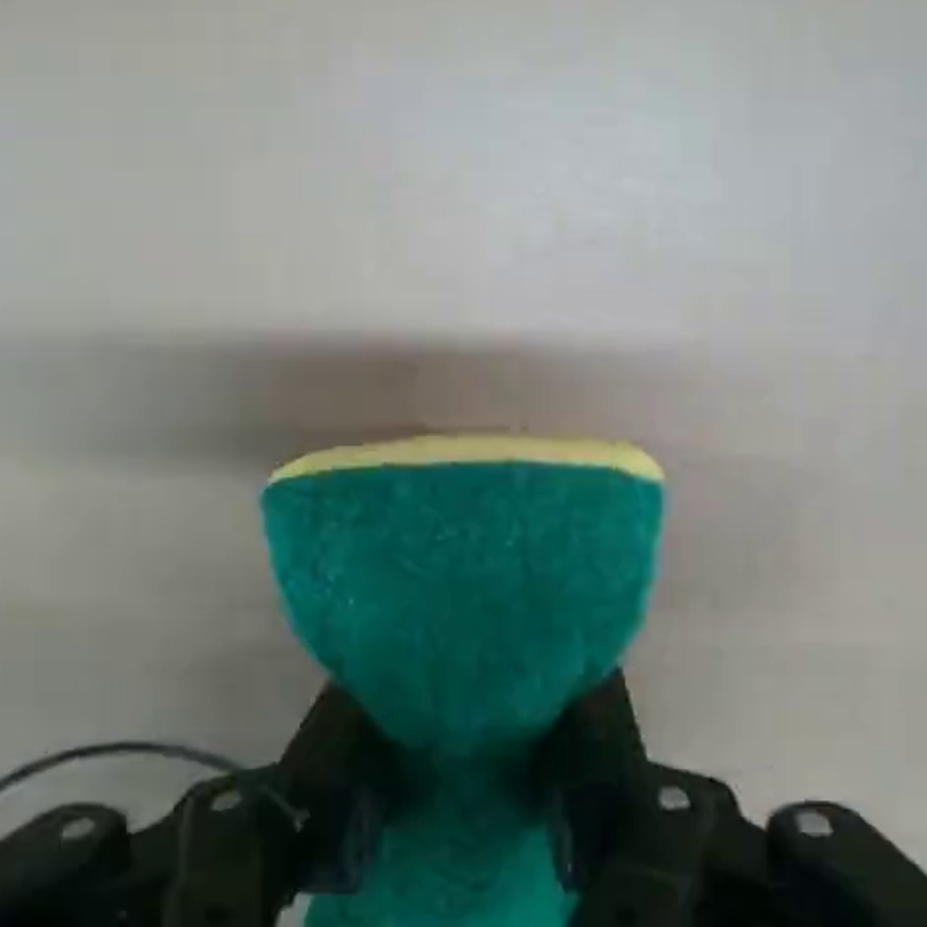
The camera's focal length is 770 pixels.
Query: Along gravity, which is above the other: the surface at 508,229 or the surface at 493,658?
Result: surface at 493,658
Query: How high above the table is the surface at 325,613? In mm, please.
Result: 67
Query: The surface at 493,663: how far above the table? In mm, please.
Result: 69
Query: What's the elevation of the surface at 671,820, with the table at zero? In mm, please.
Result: 98
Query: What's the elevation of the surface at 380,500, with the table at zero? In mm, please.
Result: 65
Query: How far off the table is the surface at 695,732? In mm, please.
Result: 0
